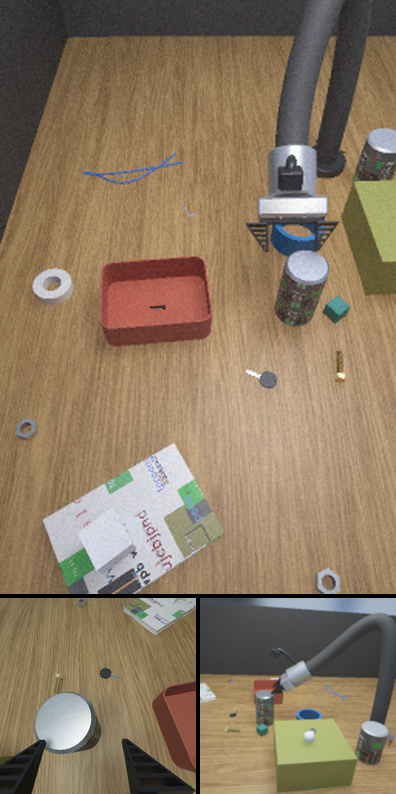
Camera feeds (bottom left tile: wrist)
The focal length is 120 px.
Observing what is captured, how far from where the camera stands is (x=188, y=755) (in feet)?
0.527

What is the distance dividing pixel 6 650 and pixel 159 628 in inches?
16.30

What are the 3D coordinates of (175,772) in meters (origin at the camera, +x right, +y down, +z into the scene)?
(0.128, 0.127, 0.200)

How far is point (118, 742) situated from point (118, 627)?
0.986 ft

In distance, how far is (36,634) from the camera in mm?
352

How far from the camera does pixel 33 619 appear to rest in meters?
0.379

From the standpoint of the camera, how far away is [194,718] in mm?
227

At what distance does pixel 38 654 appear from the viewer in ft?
1.059

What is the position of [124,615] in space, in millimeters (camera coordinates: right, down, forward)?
(76, -235, 354)

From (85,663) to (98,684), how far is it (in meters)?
0.067

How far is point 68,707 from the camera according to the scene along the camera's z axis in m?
0.128

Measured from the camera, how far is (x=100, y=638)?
0.327 meters

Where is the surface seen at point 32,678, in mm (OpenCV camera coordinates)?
(-161, -43, 295)

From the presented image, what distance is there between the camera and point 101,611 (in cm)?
37.0

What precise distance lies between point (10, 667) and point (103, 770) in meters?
0.330

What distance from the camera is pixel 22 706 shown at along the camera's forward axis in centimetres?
26.8

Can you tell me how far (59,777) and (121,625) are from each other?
0.386 m

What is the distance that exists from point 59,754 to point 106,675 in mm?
190
